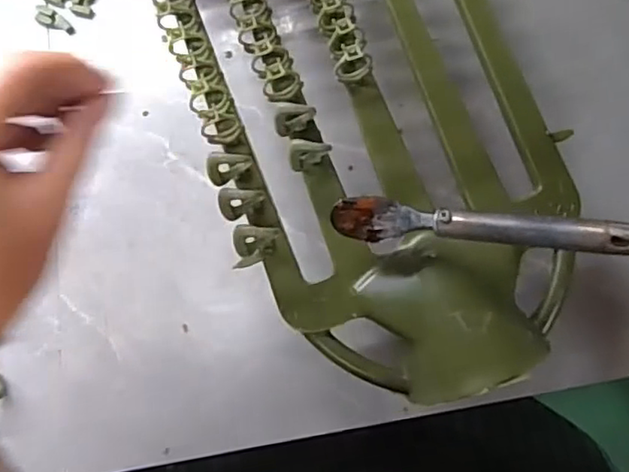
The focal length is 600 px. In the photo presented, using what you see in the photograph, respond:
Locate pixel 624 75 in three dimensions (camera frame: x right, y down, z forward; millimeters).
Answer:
(214, -111, 395)

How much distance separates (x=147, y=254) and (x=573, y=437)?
350mm

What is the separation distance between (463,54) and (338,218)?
0.159 metres

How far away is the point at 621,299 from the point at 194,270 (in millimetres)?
268

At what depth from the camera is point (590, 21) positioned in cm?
40.3

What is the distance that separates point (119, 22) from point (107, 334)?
0.729 ft

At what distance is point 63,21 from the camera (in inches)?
17.08

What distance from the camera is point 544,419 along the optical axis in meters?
0.490

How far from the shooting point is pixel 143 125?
1.372 feet

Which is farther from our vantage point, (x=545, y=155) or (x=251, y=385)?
(x=251, y=385)

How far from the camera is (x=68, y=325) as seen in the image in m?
0.401

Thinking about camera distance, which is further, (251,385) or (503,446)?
(503,446)

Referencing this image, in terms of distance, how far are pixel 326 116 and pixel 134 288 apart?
0.550 ft

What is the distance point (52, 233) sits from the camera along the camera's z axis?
0.267 metres

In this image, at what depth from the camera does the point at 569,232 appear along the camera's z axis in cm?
25.7

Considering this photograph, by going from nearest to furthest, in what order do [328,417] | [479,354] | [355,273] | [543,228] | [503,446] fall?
[543,228], [479,354], [355,273], [328,417], [503,446]

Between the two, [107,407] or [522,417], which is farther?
[522,417]

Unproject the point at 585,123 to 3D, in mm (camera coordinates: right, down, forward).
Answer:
(184, -77, 395)

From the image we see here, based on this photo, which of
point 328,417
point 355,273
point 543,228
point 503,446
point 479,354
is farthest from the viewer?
point 503,446

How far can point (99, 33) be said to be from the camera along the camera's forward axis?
433 millimetres

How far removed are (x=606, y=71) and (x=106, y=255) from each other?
0.359 m

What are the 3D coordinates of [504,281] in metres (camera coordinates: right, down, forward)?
(0.101, 0.023, 0.323)

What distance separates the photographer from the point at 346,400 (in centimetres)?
38.0
